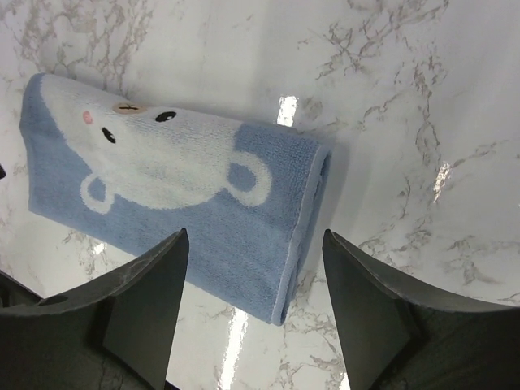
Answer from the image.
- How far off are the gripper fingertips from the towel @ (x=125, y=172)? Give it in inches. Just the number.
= 5.5
